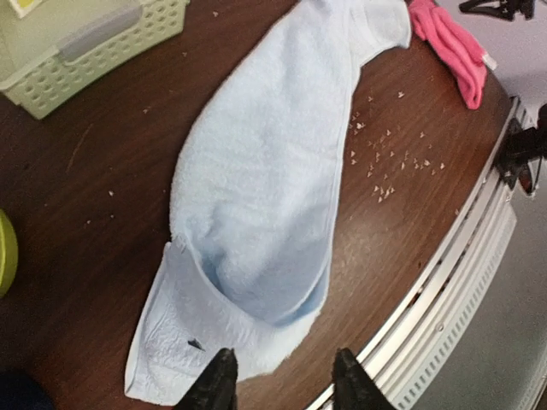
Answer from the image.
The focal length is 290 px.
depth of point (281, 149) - 28.6 centimeters
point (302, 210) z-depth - 28.3 centimeters
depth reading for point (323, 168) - 29.4 centimeters
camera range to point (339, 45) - 29.6 centimeters
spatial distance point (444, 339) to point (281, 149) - 32.0 centimeters
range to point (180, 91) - 26.7 centimeters
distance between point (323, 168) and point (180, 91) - 17.0 centimeters
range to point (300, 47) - 29.2 centimeters
